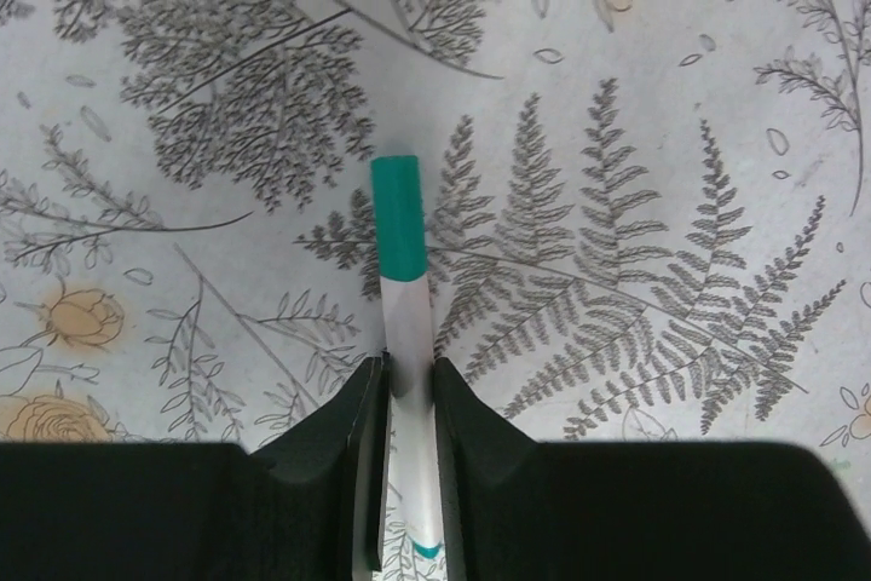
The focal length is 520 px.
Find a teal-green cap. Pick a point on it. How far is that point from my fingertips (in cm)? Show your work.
Where the fingertips would meet: pixel (409, 361), depth ~ 14.9 cm
Teal-green cap: pixel (398, 231), depth ~ 12.8 cm
Forward = object depth - fingertip depth = 12.8 - 14.9 = -2.1 cm
Right of the fingertips ~ -0.2 cm
Down from the fingertips ~ -3.5 cm
Distance = sqrt(forward**2 + right**2 + down**2) = sqrt((-2.1)**2 + (-0.2)**2 + (-3.5)**2) = 4.1 cm
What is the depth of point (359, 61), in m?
0.125
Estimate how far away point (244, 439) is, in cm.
15.7
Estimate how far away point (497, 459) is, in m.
0.074
